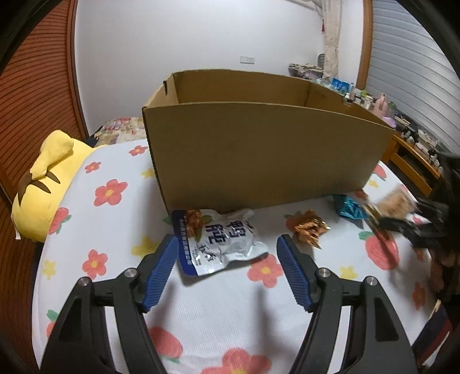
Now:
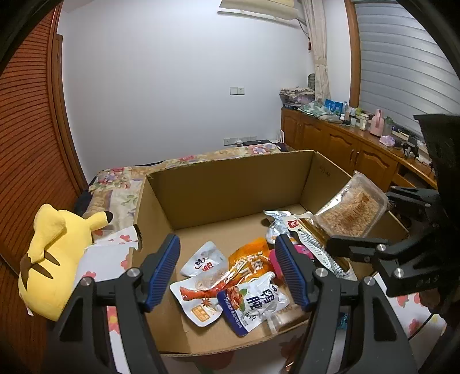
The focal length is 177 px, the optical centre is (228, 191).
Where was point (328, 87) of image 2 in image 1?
[337, 67]
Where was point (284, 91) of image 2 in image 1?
[293, 66]
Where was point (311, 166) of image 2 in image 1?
[309, 93]
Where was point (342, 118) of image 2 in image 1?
[347, 97]
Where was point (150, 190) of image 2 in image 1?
[173, 83]
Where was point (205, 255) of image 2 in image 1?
hidden
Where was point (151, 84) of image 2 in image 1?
[163, 46]
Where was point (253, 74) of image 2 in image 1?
[264, 46]
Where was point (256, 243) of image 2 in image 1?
hidden
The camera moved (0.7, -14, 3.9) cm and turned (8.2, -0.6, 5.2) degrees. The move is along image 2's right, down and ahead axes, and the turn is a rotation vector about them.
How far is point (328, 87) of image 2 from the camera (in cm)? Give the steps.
In image 1: (337, 67)
Lens distortion: too large to triangulate
Estimated depth ≈ 150.2 cm
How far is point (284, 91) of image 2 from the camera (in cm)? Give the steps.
In image 1: (293, 66)
Lens distortion: too large to triangulate
Estimated depth ≈ 175.2 cm
